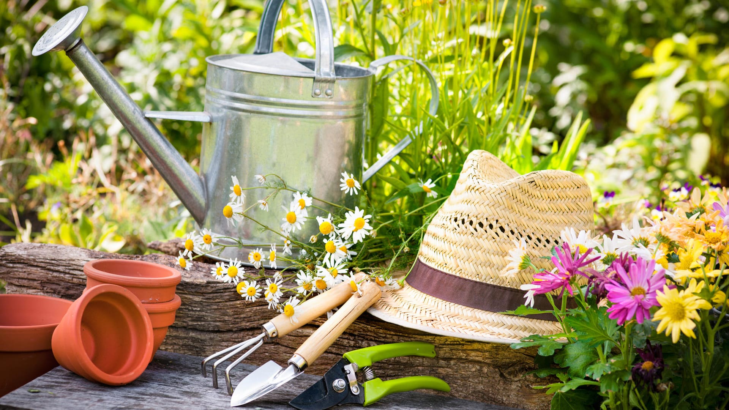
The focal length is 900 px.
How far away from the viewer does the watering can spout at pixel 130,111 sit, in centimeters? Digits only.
104.9
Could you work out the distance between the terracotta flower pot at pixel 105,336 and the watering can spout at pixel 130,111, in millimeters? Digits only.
262
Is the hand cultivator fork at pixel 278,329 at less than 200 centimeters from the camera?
Yes
